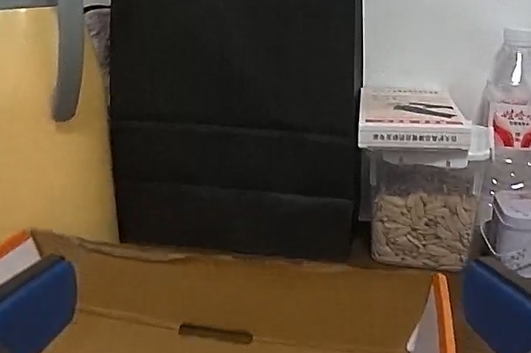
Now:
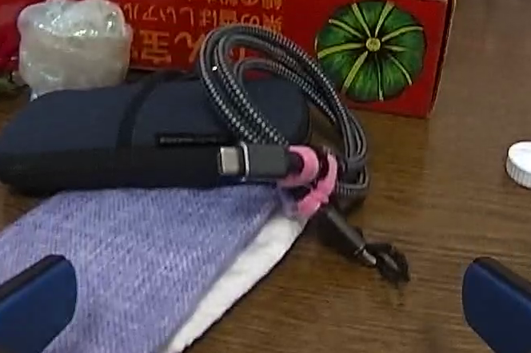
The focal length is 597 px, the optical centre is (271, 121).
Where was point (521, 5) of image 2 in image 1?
hidden
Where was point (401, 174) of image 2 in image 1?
out of view
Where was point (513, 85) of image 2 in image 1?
out of view
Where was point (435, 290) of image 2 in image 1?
out of view
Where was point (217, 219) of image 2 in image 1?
out of view
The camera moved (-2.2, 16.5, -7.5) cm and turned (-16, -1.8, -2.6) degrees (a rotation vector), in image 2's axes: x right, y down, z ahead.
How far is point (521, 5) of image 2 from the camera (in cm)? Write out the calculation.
In image 1: hidden, so can't triangulate
Estimated depth ≈ 53.3 cm
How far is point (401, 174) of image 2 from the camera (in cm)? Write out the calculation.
In image 1: out of view, so can't triangulate
Estimated depth ≈ 27.7 cm
